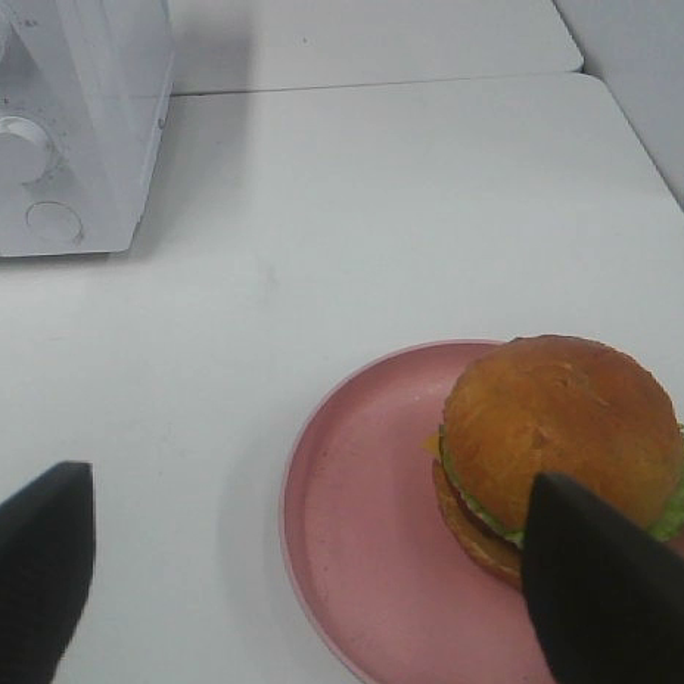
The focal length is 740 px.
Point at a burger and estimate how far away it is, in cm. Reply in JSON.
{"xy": [560, 434], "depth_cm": 30.2}
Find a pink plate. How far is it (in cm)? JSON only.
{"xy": [361, 532], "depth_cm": 37.7}
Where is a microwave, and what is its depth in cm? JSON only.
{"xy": [9, 120], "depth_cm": 44.6}
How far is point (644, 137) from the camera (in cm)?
60.9
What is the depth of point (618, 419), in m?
0.303
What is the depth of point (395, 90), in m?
0.686
